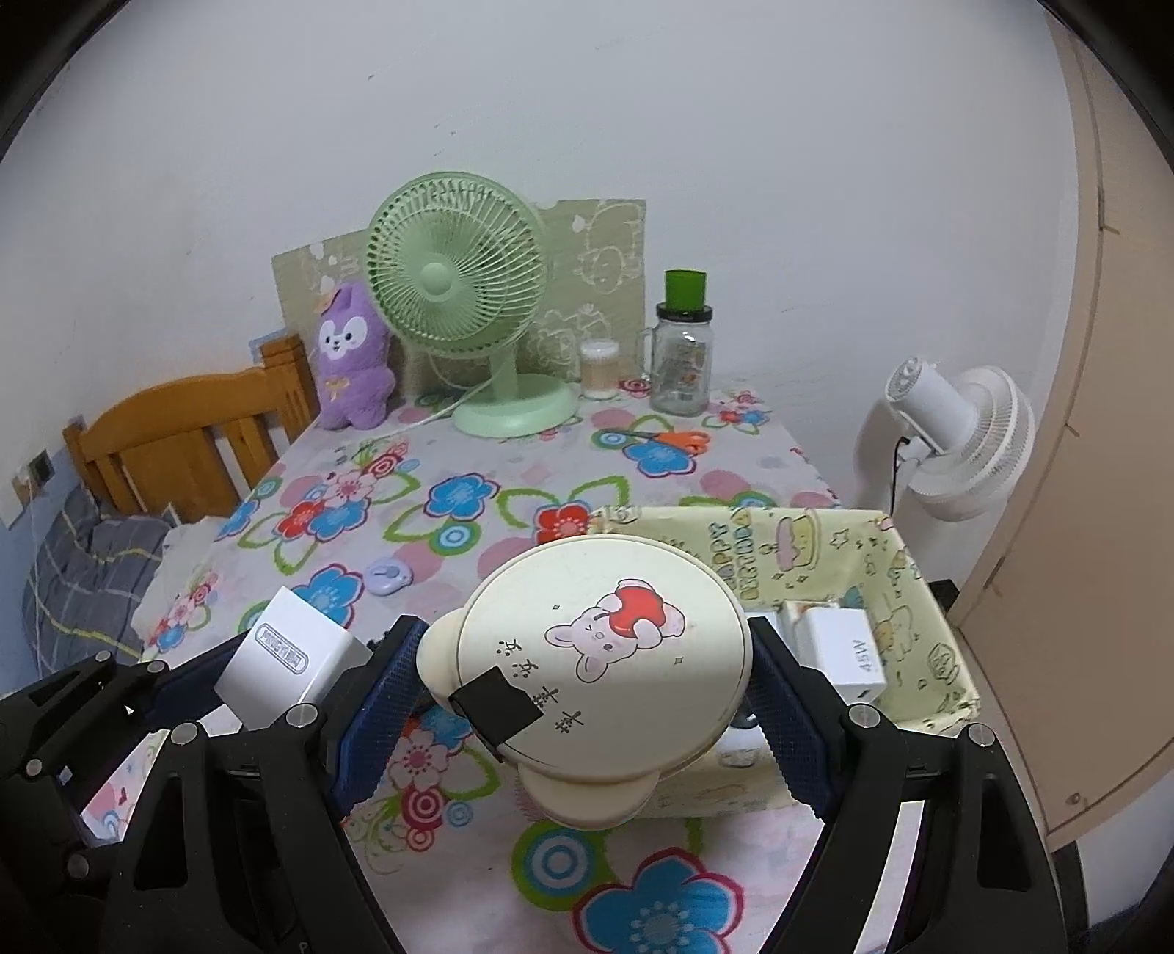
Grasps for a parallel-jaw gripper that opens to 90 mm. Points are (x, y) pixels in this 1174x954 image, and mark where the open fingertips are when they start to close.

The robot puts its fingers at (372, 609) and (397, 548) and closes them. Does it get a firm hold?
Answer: Yes

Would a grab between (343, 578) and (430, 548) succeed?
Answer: No

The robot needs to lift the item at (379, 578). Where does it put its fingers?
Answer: [[343, 590], [434, 562]]

